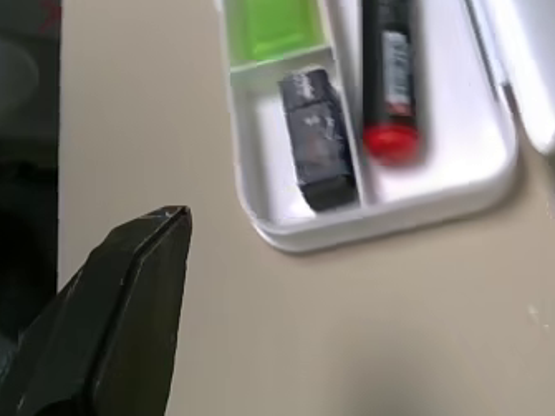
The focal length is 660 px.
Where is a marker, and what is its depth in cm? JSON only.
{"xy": [390, 96], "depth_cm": 20.4}
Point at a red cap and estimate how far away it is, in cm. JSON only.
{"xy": [393, 143], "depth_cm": 20.1}
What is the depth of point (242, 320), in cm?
20.1
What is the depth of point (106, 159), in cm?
23.6
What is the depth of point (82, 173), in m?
0.236
